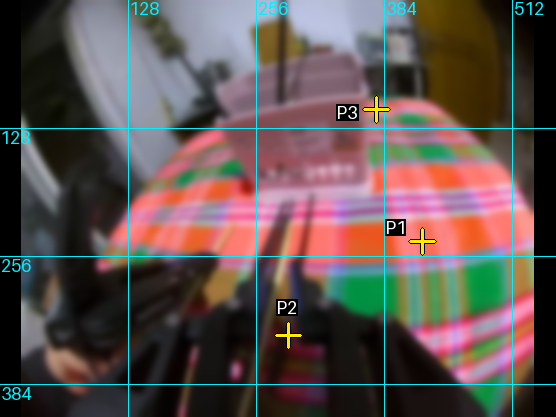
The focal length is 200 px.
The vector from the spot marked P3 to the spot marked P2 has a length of 0.44 metres.
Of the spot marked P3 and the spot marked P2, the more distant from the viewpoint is the spot marked P3.
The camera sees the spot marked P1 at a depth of 0.14 metres.
